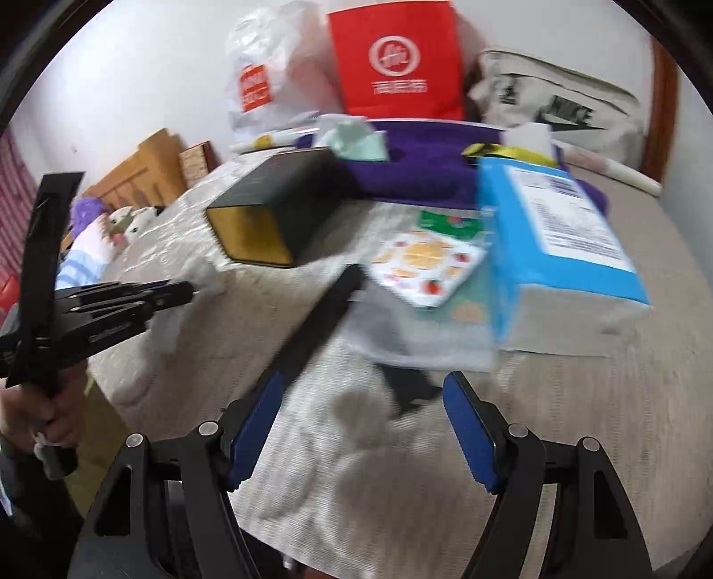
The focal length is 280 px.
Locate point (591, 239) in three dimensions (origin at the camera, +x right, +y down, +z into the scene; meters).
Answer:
(0.129, -0.035, 0.112)

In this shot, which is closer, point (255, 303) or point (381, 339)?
point (381, 339)

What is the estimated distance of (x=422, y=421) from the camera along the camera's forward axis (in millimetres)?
130

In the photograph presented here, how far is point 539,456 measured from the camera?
0.057 metres

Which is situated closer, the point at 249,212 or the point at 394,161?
the point at 249,212

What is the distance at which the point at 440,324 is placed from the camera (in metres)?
0.157

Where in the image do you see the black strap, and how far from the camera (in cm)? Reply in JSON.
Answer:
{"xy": [321, 321], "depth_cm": 17.9}

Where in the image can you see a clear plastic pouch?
(419, 339)

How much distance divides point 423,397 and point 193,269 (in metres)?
0.206

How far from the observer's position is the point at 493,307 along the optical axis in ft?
0.507

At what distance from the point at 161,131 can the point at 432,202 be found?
0.992 meters

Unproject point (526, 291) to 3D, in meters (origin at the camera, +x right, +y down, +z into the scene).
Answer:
(0.071, -0.005, 0.104)

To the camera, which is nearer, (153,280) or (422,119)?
(153,280)

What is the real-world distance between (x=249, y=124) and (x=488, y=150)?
19.33 inches

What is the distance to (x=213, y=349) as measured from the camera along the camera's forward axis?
177 millimetres

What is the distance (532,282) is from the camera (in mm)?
102

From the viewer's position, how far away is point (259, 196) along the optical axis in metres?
0.182

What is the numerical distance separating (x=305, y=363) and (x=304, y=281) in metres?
0.070

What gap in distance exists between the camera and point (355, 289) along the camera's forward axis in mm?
187
